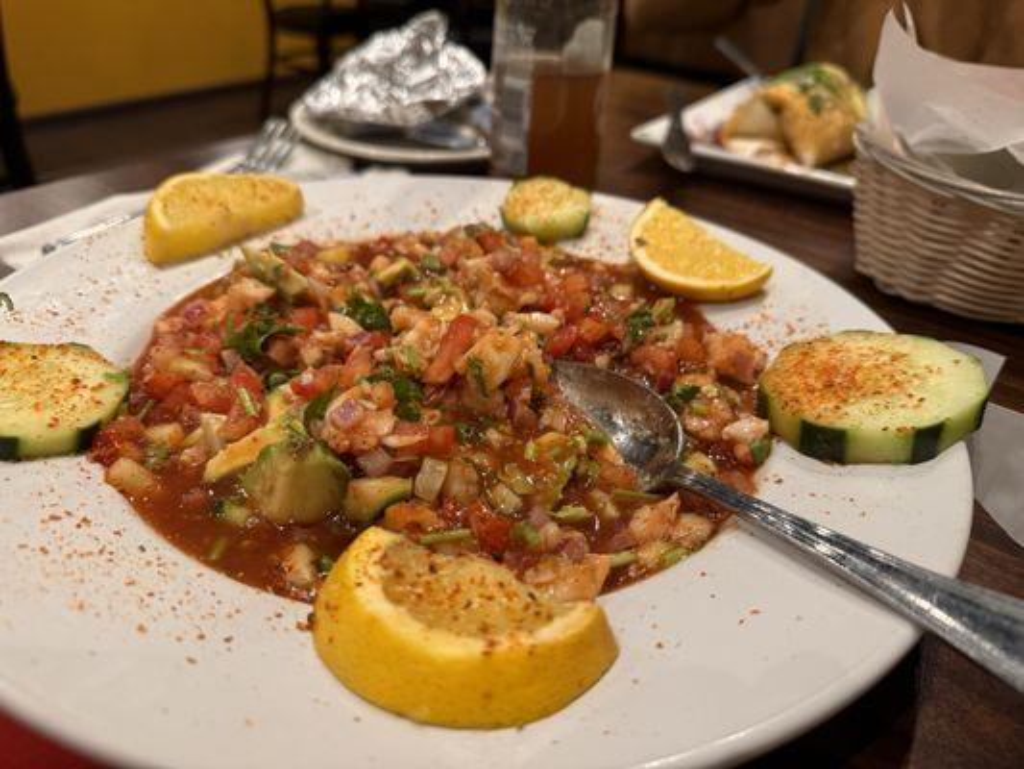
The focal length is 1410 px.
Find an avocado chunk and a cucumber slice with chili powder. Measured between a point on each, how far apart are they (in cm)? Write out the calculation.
Avocado chunk: pixel (296, 483), depth ≈ 33.3 cm
Cucumber slice with chili powder: pixel (873, 396), depth ≈ 35.0 cm
Gap in the image plane ≈ 14.2 cm
Depth gap = 35.0 - 33.3 = 1.7 cm
Straight-line distance = √(gap in the image plane² + depth gap²) = √(14.2² + 1.7²) = 14.3 cm
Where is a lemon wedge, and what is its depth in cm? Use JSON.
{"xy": [452, 635], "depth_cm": 28.5}
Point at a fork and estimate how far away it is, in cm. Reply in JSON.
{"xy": [252, 162], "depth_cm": 50.4}
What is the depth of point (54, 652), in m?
0.288
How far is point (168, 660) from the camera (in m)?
0.290
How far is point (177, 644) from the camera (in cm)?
29.4
